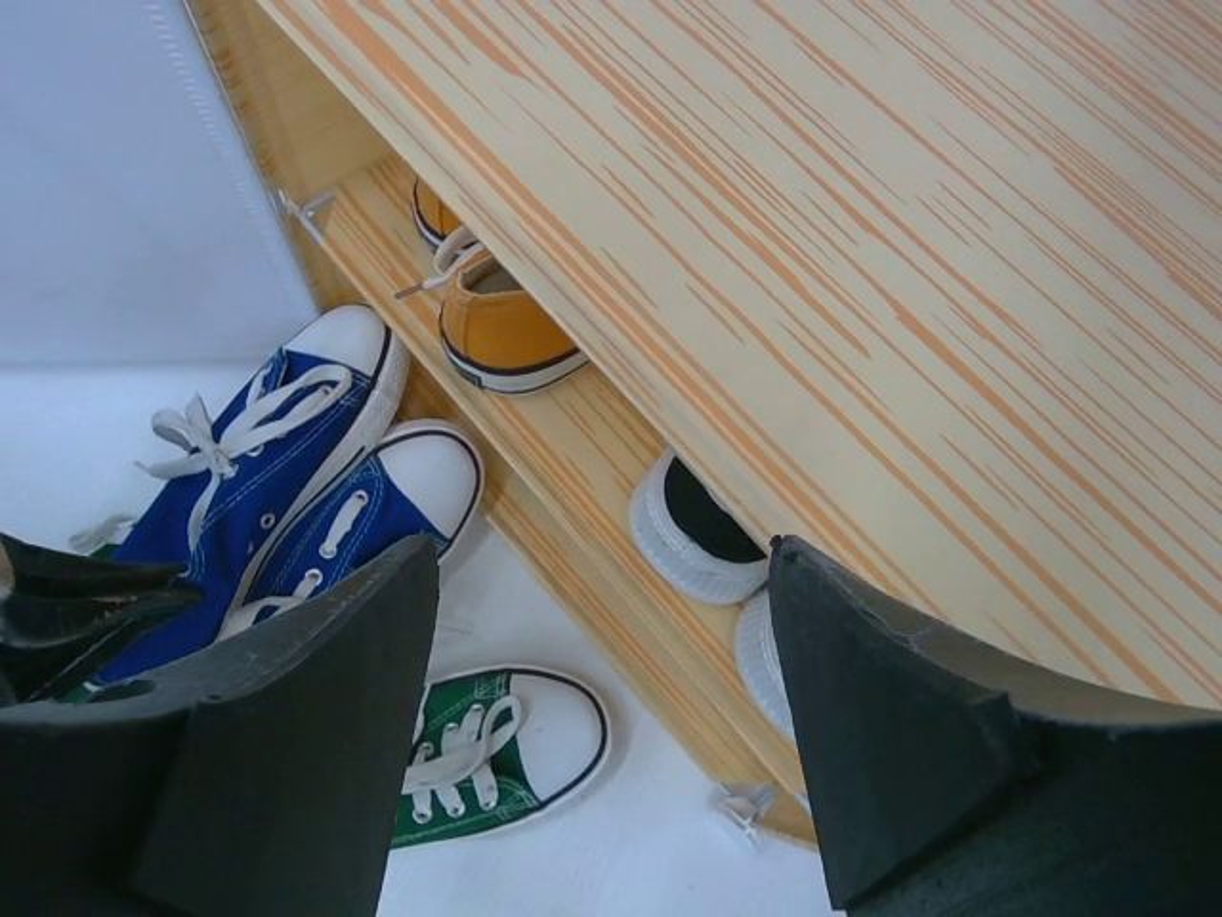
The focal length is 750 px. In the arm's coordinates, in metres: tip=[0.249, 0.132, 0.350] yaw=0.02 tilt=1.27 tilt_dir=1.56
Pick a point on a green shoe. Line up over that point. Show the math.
Green shoe: at (510, 740)
Going straight down, the gripper lands at: (543, 687)
Offset right in the image ≈ -0.018 m
Offset up in the image ≈ -0.030 m
Image right, in the arm's axes = (cos(yaw), sin(yaw)) = (cos(0.02), sin(0.02)) = (1.000, 0.020)
Image up, in the arm's axes = (-sin(yaw), cos(yaw)) = (-0.020, 1.000)
Move = offset right × image right + offset up × image up = -0.018 × (1.000, 0.020) + (-0.030) × (-0.020, 1.000) = (-0.017, -0.030) m
New position = tip + move = (0.249, 0.132) + (-0.017, -0.030) = (0.232, 0.102) m
Length of the move = √((-0.017)² + (-0.030)²) = 0.034 m
Lined up to begin with (within 0.02 m)? 0.034 ≥ 0.02, so no
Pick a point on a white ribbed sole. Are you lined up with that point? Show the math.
White ribbed sole: at (715, 581)
Going straight down, the gripper lands at: (543, 687)
Offset right in the image ≈ 0.068 m
Offset up in the image ≈ 0.032 m
Image right, in the arm's axes = (cos(yaw), sin(yaw)) = (cos(0.02), sin(0.02)) = (1.000, 0.020)
Image up, in the arm's axes = (-sin(yaw), cos(yaw)) = (-0.020, 1.000)
Move = offset right × image right + offset up × image up = 0.068 × (1.000, 0.020) + 0.032 × (-0.020, 1.000) = (0.067, 0.033) m
New position = tip + move = (0.249, 0.132) + (0.067, 0.033) = (0.316, 0.165) m
Length of the move = √(0.067² + 0.033²) = 0.075 m
Lined up (within 0.02 m)? 0.075 ≥ 0.02, so no
